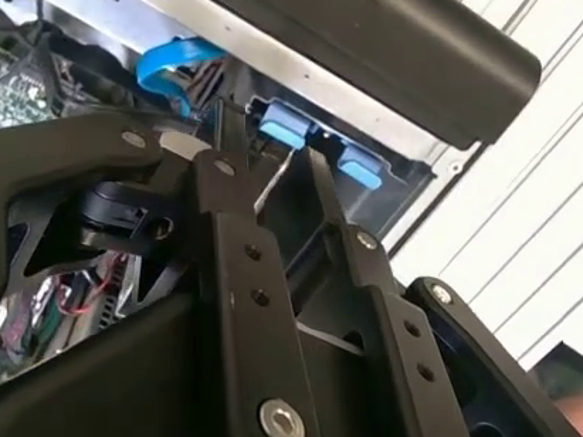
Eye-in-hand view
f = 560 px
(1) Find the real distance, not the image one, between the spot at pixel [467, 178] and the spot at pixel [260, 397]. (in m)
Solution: roughly 0.348 meters
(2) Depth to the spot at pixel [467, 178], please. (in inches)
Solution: roughly 15.4 inches
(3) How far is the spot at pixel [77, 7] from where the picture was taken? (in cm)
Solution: roughly 21.9 centimeters
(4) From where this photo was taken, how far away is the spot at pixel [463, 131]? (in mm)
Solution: roughly 186 millimeters
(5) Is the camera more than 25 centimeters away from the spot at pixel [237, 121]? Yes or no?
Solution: no
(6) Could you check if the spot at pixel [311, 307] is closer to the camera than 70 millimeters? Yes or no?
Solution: no
